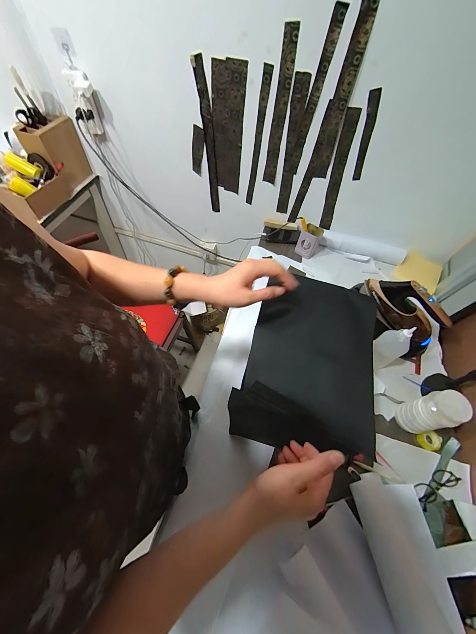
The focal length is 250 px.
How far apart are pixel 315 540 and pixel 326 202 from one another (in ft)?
3.418

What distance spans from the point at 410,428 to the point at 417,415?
0.237 ft

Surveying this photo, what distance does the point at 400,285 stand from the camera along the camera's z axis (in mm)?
751

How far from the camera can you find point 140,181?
1.171 m

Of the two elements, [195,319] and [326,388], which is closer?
[326,388]

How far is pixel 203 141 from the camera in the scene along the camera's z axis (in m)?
0.957

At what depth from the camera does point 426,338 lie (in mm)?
771

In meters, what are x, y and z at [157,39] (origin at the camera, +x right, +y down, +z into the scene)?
(-0.250, -0.865, 0.781)

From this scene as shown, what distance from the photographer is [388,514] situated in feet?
1.915

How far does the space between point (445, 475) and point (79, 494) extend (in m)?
0.838

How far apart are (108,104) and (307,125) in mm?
747

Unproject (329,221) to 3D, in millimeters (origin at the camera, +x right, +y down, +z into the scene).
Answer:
(379, -395, 1036)

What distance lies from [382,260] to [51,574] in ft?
3.882

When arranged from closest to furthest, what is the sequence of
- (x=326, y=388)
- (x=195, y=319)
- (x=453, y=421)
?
1. (x=326, y=388)
2. (x=453, y=421)
3. (x=195, y=319)

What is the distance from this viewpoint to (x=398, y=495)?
1.989ft

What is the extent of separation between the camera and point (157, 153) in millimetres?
1057

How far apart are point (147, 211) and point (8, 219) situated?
128.6 cm

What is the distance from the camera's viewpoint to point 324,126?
79.8 cm

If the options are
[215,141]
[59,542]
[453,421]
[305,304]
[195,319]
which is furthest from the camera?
[195,319]

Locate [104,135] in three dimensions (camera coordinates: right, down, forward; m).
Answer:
(-0.549, -0.750, 1.034)

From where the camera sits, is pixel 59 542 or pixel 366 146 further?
pixel 366 146

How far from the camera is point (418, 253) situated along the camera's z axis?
105.3 cm
